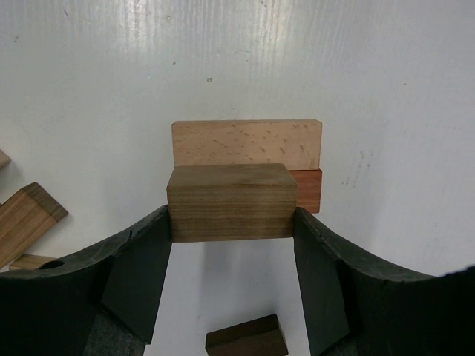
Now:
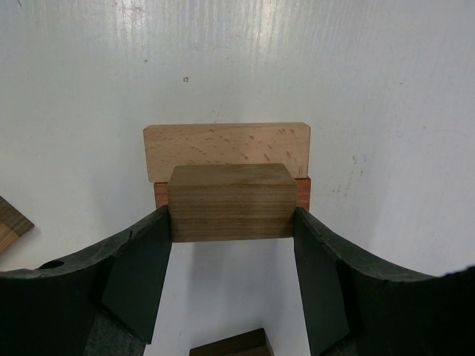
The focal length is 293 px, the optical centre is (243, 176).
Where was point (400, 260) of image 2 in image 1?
[405, 250]
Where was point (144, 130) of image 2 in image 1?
[172, 124]
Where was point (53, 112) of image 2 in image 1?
[90, 109]
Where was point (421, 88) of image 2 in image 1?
[423, 88]
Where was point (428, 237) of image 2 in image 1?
[431, 228]
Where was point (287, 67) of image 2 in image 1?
[301, 69]
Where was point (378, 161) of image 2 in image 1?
[384, 155]
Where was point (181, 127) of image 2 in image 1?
[205, 123]
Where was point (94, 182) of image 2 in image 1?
[124, 173]
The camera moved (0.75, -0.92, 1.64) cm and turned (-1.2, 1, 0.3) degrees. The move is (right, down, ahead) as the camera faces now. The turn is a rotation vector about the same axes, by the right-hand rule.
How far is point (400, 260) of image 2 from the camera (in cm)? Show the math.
Same point in image 1: (405, 250)
Lens distortion: small
Corrected for the turn = (405, 250) rotated by (1.2, -1, -0.3) degrees = (398, 242)
Disparity in y = 242 - 260 = -18 px
Pixels from centre = 242 - 176 = 66 px
Depth = (focal length * move down - pixels from centre * move ahead) / disparity = (293 * (-0.92) - 66 * 1.64) / (-18) = (-269.56 - 108.24) / (-18) = -377.8 / (-18) = 21.0 cm
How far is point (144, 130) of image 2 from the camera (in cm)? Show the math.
Same point in image 1: (172, 124)
Lens distortion: small
Corrected for the turn = (172, 124) rotated by (1.2, -1, -0.3) degrees = (166, 118)
Disparity in x = 166 - 144 = 22 px
Pixels from centre = 166 - 243 = -77 px
Depth = (focal length * move right - pixels from centre * move ahead) / disparity = (293 * 0.75 - (-77) * 1.64) / 22 = (219.75 - (-126.28)) / 22 = 346.03 / 22 = 15.7 cm
